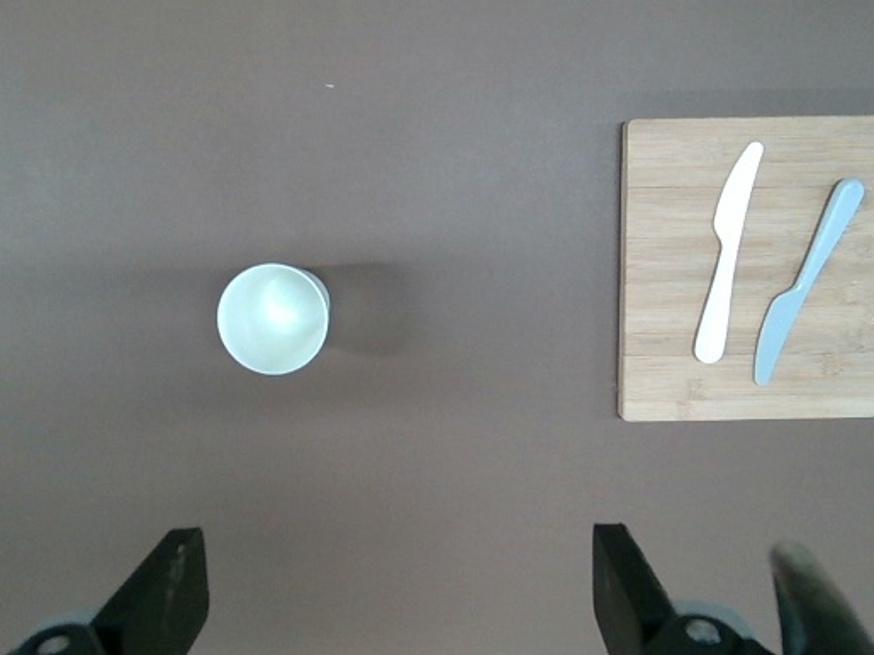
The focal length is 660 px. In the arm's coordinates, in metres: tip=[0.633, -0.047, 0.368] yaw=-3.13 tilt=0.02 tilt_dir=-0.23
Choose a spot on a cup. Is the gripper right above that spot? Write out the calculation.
Cup: at (274, 306)
Where the gripper would land: (433, 319)
Error right in the picture ≈ -0.127 m
Error up in the picture ≈ 0.012 m
Picture right, in the arm's axes = (cos(yaw), sin(yaw)) = (cos(-3.13), sin(-3.13)) = (-1.000, -0.012)
Picture up, in the arm's axes = (-sin(yaw), cos(yaw)) = (0.012, -1.000)
Move = error right × picture right + error up × picture up = -0.127 × (-1.000, -0.012) + 0.012 × (0.012, -1.000) = (0.127, -0.010) m
New position = tip + move = (0.633, -0.047) + (0.127, -0.010) = (0.760, -0.057) m
Distance to move = √(0.127² + (-0.010)²) = 0.127 m
Lined up (within 0.02 m)? 0.127 ≥ 0.02, so no
